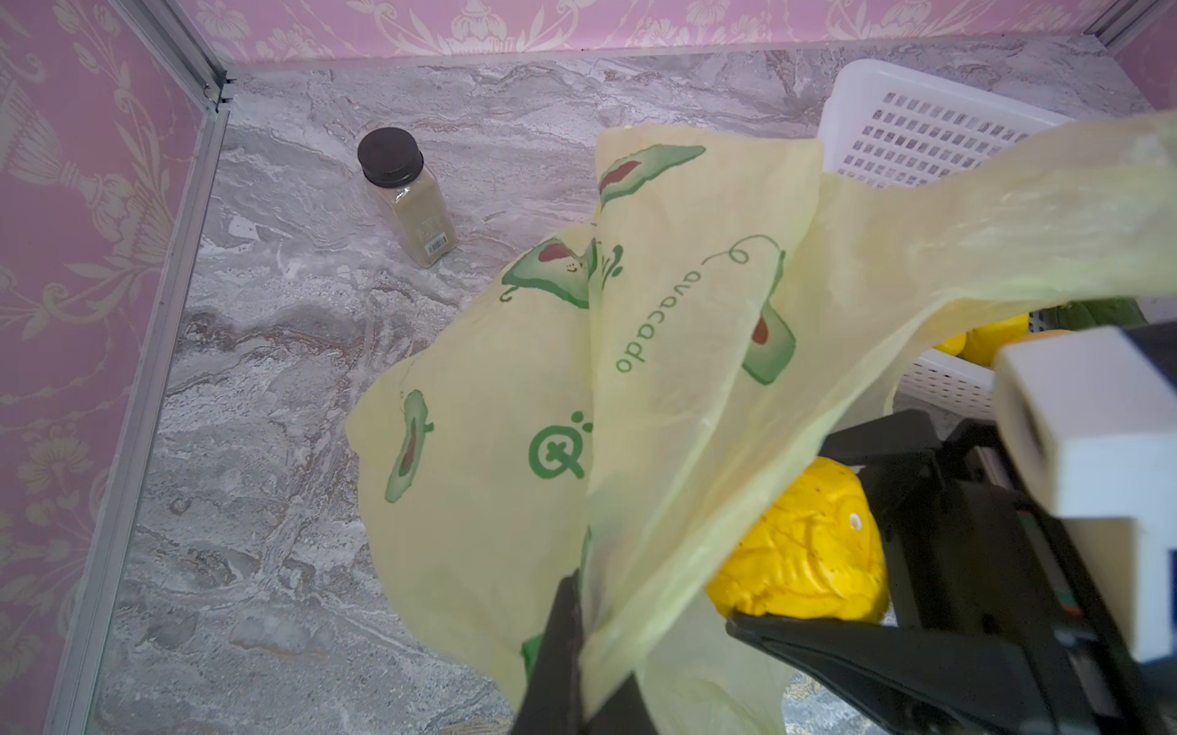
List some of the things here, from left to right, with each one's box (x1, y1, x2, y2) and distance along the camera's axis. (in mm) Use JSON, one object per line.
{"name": "bottle with black cap", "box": [357, 127, 456, 268], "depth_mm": 297}
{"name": "white plastic basket", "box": [818, 59, 1070, 419], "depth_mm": 393}

